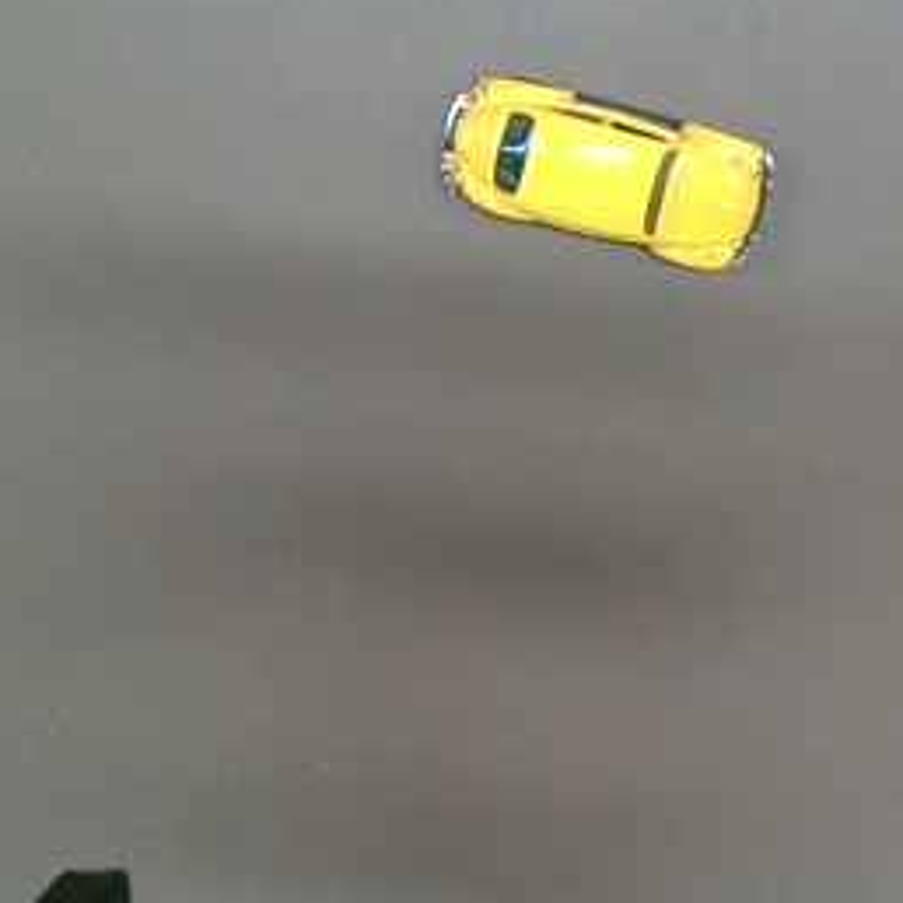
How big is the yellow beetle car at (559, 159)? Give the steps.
Real size ~ 11.0 cm
Opposite edges: (446, 129), (760, 214)
Size in pixels = sqrt((760 - 446)**2 + (214 - 129)**2) = 325 px
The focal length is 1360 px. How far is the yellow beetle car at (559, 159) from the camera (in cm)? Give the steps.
Depth = focal length * real size / size in pixels = 1360 * 11.0 / 325 = 46.0 cm
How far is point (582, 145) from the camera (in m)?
0.441
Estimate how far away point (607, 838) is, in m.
0.547
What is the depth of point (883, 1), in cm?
46.9
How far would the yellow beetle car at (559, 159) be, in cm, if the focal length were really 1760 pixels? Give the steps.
Depth = focal length * real size / size in pixels = 1760 * 11.0 / 325 = 59.6 cm
